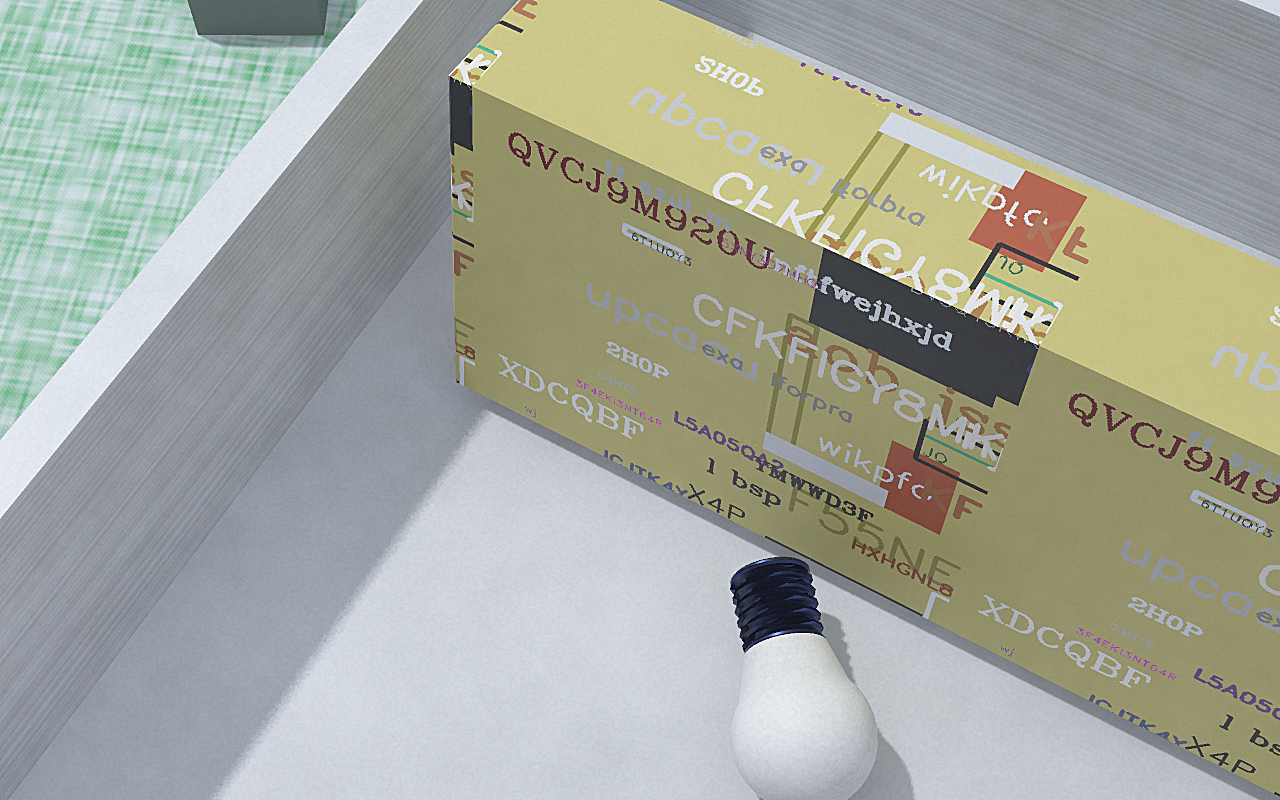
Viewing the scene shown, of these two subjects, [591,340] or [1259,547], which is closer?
[1259,547]

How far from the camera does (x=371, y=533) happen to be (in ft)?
1.39

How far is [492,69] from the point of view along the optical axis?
364 mm

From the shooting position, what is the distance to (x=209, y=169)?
475mm

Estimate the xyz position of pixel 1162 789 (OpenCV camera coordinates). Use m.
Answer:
(0.103, 0.077, 0.393)

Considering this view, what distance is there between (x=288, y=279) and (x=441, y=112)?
57 mm

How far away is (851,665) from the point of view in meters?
0.41

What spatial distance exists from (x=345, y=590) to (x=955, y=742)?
0.13 metres

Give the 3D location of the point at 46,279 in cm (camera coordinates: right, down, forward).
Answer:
(-13.7, -2.8, 46.0)

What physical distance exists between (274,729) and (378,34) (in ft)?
0.46

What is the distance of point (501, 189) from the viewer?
378 mm

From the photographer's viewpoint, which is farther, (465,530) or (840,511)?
(465,530)

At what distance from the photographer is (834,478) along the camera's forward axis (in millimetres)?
388

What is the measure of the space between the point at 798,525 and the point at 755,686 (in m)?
0.04

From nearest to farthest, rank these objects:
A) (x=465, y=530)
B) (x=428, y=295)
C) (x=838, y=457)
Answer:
(x=838, y=457) → (x=465, y=530) → (x=428, y=295)

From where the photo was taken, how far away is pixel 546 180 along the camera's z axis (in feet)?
1.21

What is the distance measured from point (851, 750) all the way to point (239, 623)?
5.15 inches

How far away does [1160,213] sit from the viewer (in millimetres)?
462

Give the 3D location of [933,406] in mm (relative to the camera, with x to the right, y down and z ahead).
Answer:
(53, 1, 357)

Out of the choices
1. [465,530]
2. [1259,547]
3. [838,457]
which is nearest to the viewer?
[1259,547]

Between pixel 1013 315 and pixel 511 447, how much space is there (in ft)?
0.45

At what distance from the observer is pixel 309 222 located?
15.79 inches
